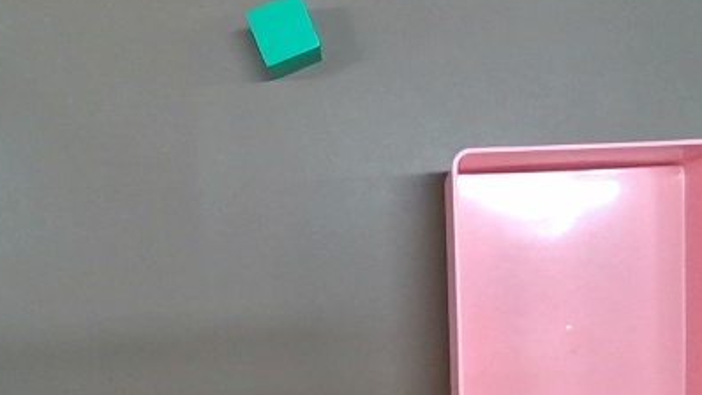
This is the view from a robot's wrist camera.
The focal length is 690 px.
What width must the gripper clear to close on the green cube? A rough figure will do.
5 cm
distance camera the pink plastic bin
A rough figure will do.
63 cm
